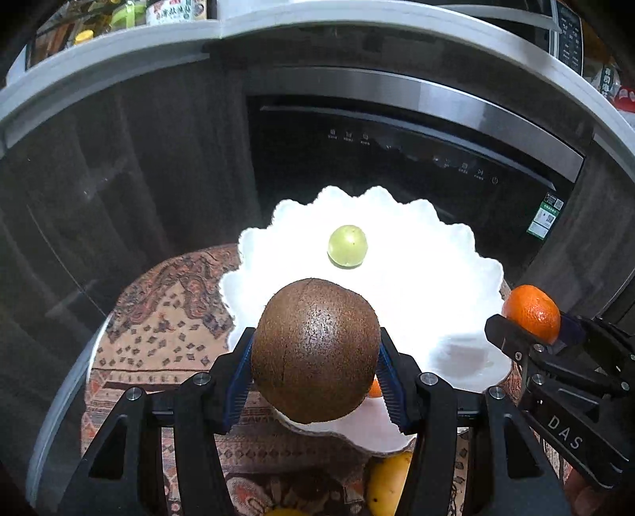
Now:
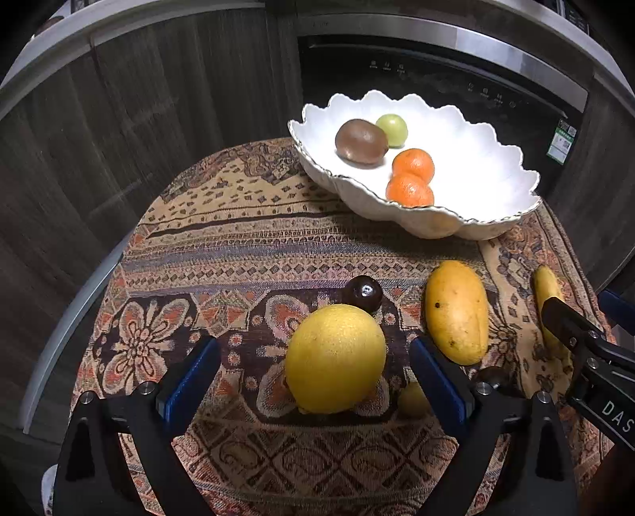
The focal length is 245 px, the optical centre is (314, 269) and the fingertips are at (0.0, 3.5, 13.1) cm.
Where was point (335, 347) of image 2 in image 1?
out of view
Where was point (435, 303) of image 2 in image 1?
[373, 498]
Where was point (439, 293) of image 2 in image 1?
[378, 489]
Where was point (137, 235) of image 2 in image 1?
[93, 382]
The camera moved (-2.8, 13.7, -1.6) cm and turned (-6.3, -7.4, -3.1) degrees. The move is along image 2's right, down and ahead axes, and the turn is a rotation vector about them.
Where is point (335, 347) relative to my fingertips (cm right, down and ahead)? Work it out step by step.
Match in image 1: out of view, so can't triangulate
Depth by eye ≈ 11.1 cm
Right of the camera = (x − centre x) × depth ÷ focal length = (335 − 314) × 11.1 ÷ 245 = 1.0 cm
Down from the camera = (y − centre y) × depth ÷ focal length = (347 − 269) × 11.1 ÷ 245 = 3.5 cm
Offset = (right, down, depth) − fingertips = (1.0, 3.5, 11.1) − (0.0, 3.5, 13.1) = (1.0, 0.0, -2.0) cm
Is that point where the fingertips would close? yes
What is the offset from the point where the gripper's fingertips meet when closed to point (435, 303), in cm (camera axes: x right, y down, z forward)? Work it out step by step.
Match in image 1: (373, 498)
Lens distortion: too large to triangulate
Depth by eye ≈ 14.6 cm
Right of the camera ≈ 8.0 cm
Down from the camera ≈ 2.2 cm
Offset = (right, down, depth) − fingertips = (8.0, 2.2, 14.6) − (0.0, 3.5, 13.1) = (8.0, -1.3, 1.5) cm
Is that point where the fingertips would close? no
